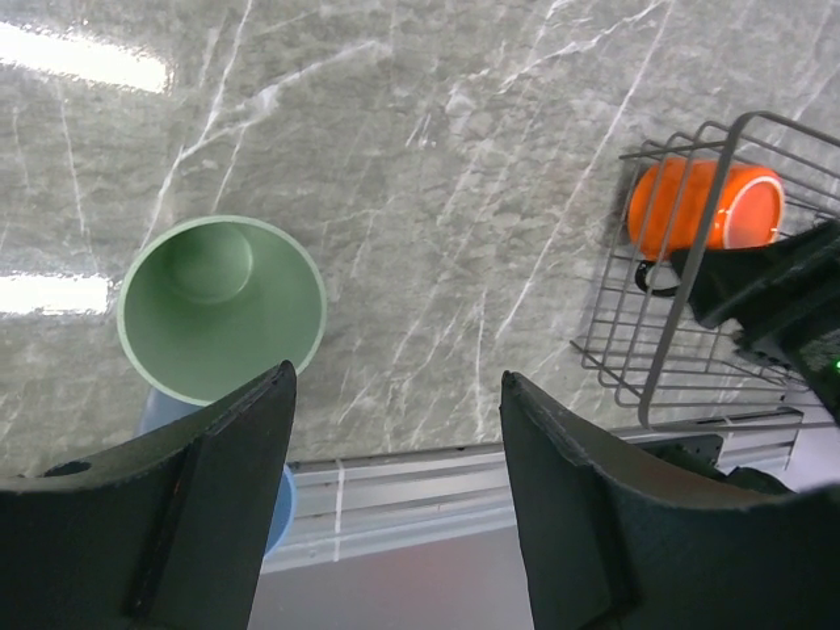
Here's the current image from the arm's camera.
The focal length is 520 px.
[request] find the forward offset of the orange mug from the fingertips along the approach axis
No need to be exact.
[reply] 23 centimetres
[request] What lateral offset separates the blue cup at (164, 410) from the gripper's fingertips? No need to be exact.
[reply] Left 17 centimetres
[request] Lateral shift needed to align the end effector with the pale green cup at (223, 301)? No need to be exact.
[reply] Left 13 centimetres
